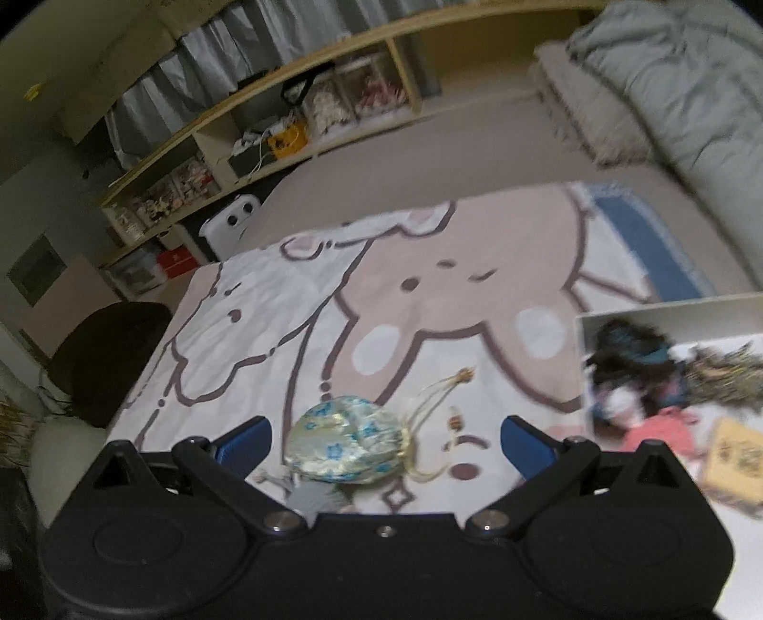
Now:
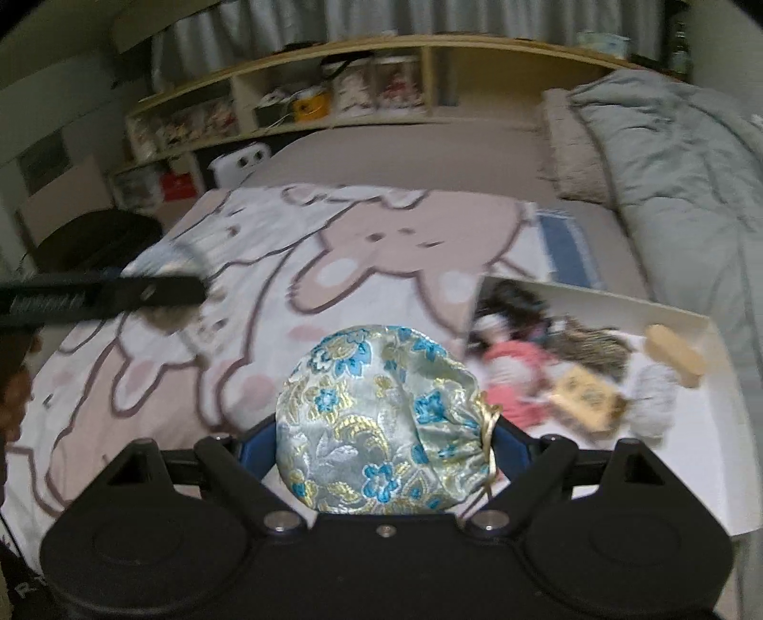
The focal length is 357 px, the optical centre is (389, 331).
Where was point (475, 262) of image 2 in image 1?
[549, 287]
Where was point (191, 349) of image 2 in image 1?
hidden
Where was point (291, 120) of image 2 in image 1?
[271, 160]
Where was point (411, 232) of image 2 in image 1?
[452, 265]
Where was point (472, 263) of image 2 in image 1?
[547, 291]
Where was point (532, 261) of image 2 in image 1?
[617, 268]
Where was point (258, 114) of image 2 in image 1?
[233, 165]
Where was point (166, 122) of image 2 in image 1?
[144, 199]
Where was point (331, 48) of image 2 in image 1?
[287, 71]
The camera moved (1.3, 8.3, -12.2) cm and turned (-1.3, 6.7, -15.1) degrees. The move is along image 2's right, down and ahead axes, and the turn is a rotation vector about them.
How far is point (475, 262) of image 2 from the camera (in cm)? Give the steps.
Match in image 1: (549, 287)
Lens distortion: too large to triangulate
Depth by eye ≈ 48.1 cm
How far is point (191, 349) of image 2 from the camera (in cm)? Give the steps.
Match in image 1: hidden, so can't triangulate
Depth by eye ≈ 39.9 cm
